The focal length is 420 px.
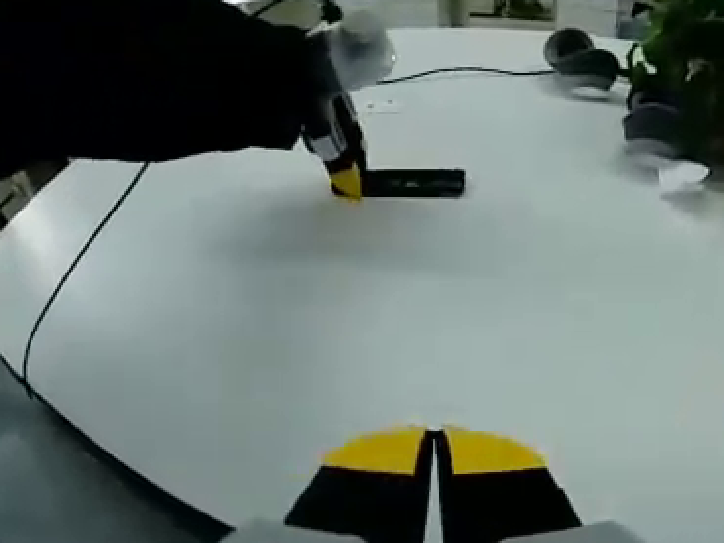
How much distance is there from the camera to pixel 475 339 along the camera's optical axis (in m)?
0.299

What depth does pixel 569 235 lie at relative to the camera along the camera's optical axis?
0.353 m

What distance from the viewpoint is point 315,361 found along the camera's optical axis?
1.027 feet

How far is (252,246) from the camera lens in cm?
42.4

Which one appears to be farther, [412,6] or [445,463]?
[412,6]

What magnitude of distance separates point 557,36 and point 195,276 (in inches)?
27.80

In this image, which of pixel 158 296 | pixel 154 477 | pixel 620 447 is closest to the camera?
pixel 620 447

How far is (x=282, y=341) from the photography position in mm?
332

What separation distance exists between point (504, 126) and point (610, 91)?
10.26 inches

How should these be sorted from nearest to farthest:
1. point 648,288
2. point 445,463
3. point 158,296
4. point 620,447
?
point 445,463, point 620,447, point 648,288, point 158,296

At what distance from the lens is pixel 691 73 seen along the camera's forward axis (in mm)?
350

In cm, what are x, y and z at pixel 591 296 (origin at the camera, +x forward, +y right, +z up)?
(30.1, 18.5, -2.3)

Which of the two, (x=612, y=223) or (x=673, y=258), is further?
(x=612, y=223)

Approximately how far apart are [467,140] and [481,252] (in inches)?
8.40

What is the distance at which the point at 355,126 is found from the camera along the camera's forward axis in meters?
0.432

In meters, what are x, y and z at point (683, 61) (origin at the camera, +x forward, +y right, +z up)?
(0.362, 0.404, 0.270)

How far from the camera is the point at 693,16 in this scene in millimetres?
308

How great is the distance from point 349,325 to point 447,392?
98 millimetres

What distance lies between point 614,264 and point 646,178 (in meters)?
0.168

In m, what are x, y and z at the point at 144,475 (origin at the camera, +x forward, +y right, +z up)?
(0.260, -0.174, -0.156)

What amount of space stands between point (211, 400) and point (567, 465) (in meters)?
0.259

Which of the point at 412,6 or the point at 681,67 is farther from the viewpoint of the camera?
the point at 412,6

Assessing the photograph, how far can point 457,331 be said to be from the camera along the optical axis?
0.307 metres
